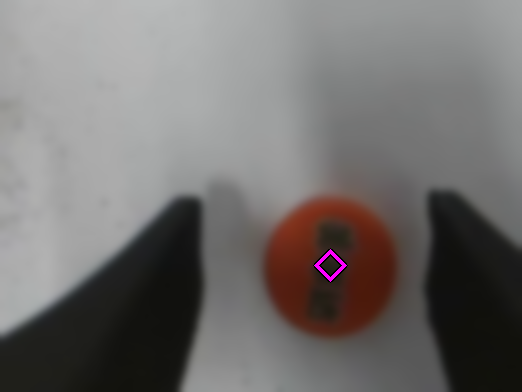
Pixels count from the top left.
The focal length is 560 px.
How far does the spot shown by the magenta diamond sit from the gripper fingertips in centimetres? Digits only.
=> 0.7
